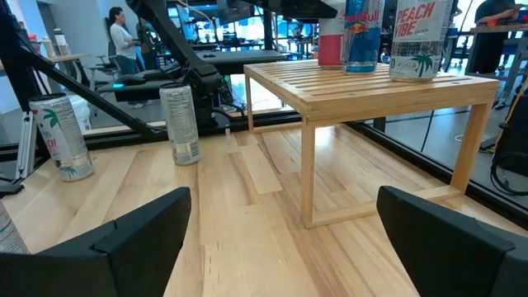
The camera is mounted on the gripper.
Input: Which way, rightward or leftward in the camera's view, must the tall white can at (175,91) be slid to knock into the red-and-white can at (331,25)?
Output: Rightward.
Input: If the slim silver can at (52,110) gets towed away from the middle of the image, which side goes last, right or left?
Output: Right.
Input: Is the tall white can at (175,91) lost if only the right half of the frame is kept?
Output: Yes.
Input: Suppose the image is rotated so its left edge becomes the top edge. Would the slim silver can at (52,110) be above or below the red-and-white can at (331,25)?
Output: Above.
